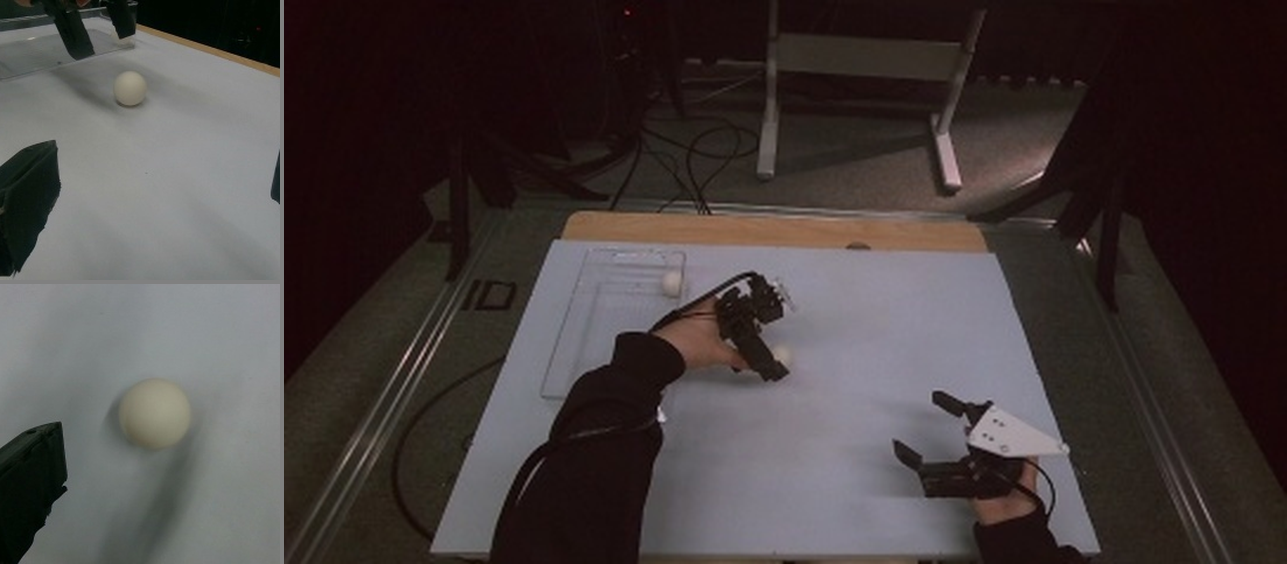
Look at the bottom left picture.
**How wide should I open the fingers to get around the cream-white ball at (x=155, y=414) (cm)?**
3.9

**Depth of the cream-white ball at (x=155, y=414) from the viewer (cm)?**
12.4

